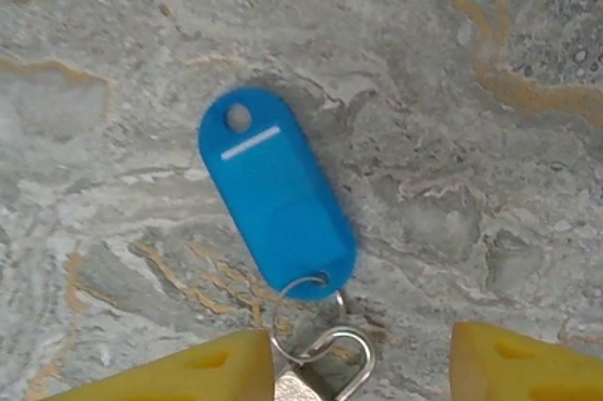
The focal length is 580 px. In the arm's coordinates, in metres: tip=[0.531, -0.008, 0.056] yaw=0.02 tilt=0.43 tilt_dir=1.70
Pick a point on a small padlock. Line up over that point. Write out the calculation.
Small padlock: at (311, 398)
Where the gripper would land: (368, 291)
Gap right in the picture ≈ -0.013 m
Gap up in the picture ≈ -0.022 m
Picture right, in the arm's axes = (cos(yaw), sin(yaw)) = (cos(0.02), sin(0.02)) = (1.000, 0.020)
Picture up, in the arm's axes = (-sin(yaw), cos(yaw)) = (-0.020, 1.000)
Move = gap right × picture right + gap up × picture up = -0.013 × (1.000, 0.020) + (-0.022) × (-0.020, 1.000) = (-0.013, -0.022) m
New position = tip + move = (0.531, -0.008) + (-0.013, -0.022) = (0.518, -0.030) m
Distance to move = √((-0.013)² + (-0.022)²) = 0.026 m
Lined up before moving (within 0.02 m)? 0.026 ≥ 0.02, so no
